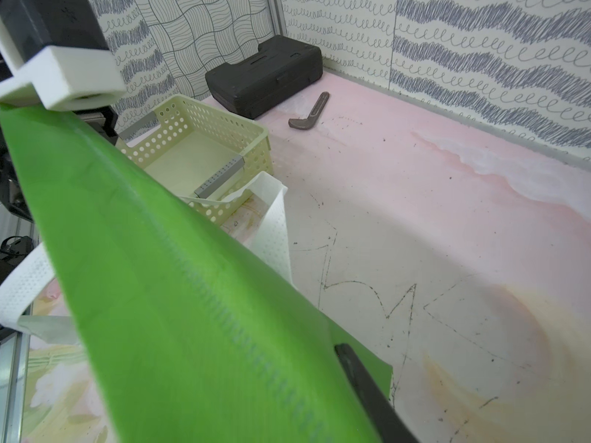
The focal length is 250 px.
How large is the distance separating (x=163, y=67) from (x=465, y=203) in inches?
28.04

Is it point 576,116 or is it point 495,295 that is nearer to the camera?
point 495,295

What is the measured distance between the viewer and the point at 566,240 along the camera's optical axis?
286 mm

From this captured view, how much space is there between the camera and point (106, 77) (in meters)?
0.12

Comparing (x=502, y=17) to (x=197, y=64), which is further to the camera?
(x=197, y=64)

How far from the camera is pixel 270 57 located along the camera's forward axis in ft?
1.85

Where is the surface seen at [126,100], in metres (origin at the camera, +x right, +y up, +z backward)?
(-0.428, 0.285, -0.599)

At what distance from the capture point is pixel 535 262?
10.98 inches

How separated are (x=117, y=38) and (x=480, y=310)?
0.80m

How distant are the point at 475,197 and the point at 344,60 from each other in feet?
1.44

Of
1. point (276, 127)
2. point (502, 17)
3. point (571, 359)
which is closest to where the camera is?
point (571, 359)

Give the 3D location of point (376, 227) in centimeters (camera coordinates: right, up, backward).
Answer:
(10.7, -0.7, -33.8)

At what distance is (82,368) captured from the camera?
296 mm

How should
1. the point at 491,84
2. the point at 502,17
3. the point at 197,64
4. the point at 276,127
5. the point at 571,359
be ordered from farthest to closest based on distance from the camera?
the point at 197,64, the point at 276,127, the point at 491,84, the point at 502,17, the point at 571,359

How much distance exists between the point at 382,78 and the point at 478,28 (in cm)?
19.3

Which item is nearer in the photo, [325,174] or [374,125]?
[325,174]

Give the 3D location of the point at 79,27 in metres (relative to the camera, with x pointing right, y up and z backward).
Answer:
(-0.106, 0.088, -0.115)

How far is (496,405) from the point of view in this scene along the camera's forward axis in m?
0.22

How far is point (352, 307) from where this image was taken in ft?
0.93

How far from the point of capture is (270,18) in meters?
0.70

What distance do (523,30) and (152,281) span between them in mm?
490

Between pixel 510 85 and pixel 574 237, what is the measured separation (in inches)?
8.67

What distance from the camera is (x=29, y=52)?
4.36 inches
